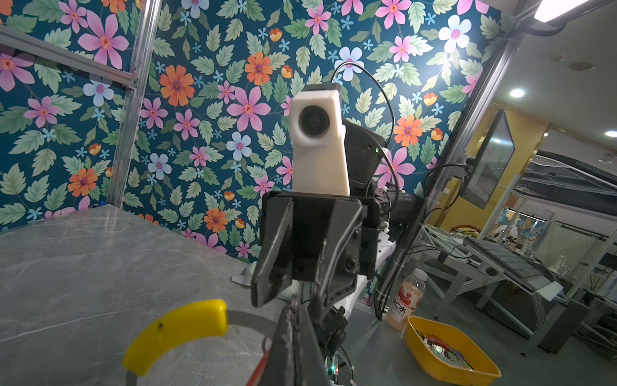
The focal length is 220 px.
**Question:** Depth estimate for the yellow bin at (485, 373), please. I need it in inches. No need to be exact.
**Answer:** About 23 in

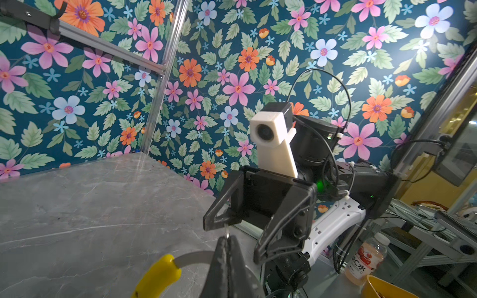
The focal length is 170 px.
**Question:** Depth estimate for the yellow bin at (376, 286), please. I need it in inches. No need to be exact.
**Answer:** About 23 in

